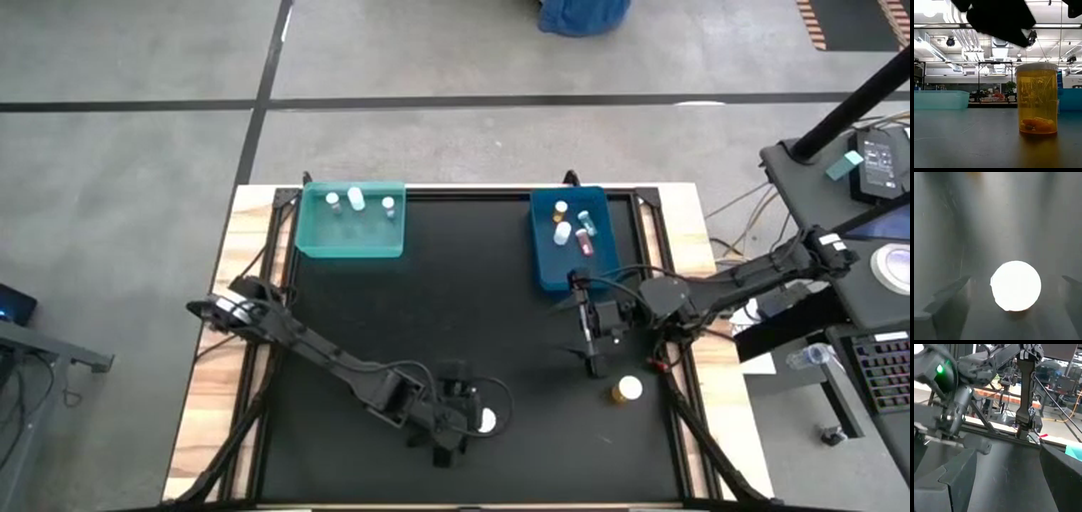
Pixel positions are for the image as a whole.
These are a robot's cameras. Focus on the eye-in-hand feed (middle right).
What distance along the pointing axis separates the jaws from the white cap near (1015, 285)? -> 0.032 meters.
